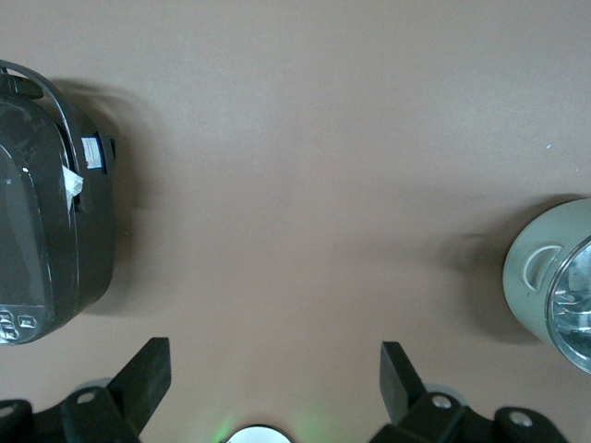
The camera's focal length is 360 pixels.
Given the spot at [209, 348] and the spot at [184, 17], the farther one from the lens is the spot at [209, 348].
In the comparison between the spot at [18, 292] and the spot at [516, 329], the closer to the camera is the spot at [18, 292].
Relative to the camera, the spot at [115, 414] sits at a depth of 9.5 centimetres.
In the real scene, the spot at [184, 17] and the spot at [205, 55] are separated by 6.5 centimetres, point to point.
